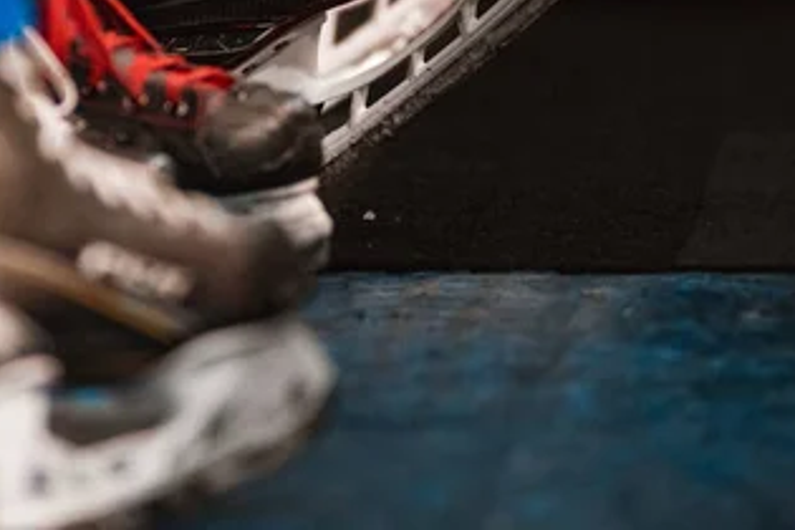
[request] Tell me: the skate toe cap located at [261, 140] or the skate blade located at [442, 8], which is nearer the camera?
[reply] The skate toe cap
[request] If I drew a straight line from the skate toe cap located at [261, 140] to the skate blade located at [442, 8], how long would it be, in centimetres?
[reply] About 31.1 centimetres
